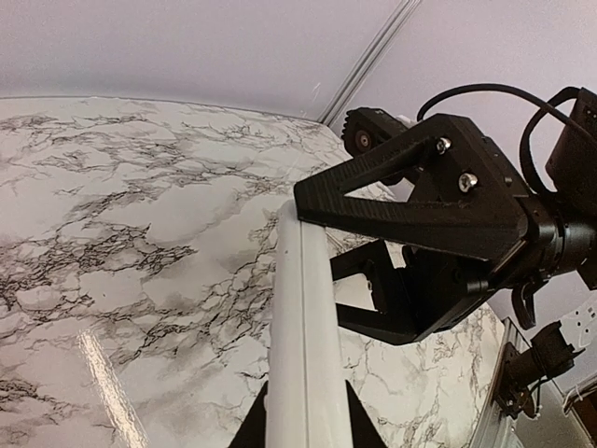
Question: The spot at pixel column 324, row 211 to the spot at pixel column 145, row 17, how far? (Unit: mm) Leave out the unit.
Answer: 494

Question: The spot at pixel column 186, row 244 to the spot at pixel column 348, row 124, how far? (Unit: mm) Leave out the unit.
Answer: 205

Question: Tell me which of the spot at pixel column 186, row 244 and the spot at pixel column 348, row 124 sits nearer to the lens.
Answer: spot at pixel column 348, row 124

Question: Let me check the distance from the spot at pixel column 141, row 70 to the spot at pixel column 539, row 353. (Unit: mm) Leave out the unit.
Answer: 833

